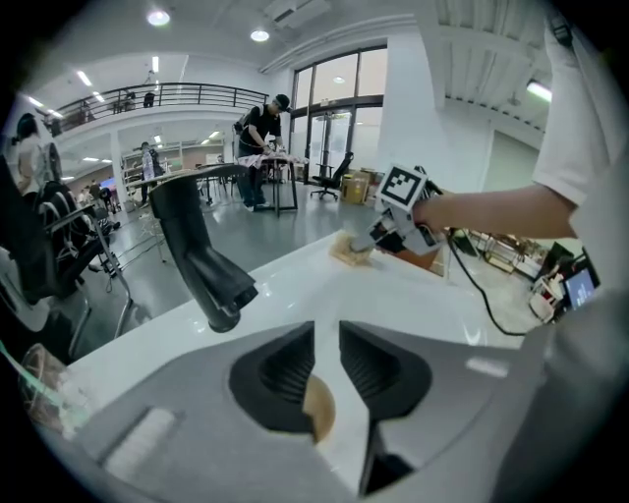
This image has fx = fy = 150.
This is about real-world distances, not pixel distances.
| pixel <437, 185> ↔ pixel <397, 197> distance | 3.6 m |
| estimated 3D distance, pixel <309, 134> to pixel <384, 243> | 5.6 m |
| depth to pixel <436, 179> | 2.5 m |
| pixel <309, 134> observed depth | 4.3 m |
| further back: pixel <397, 197> or pixel <237, 132> | pixel <237, 132> |
| camera range gap pixel <437, 185> over pixel <384, 243> | 2.3 m |
| straight-line distance pixel <391, 159> to pixel <436, 179> | 1.1 m |
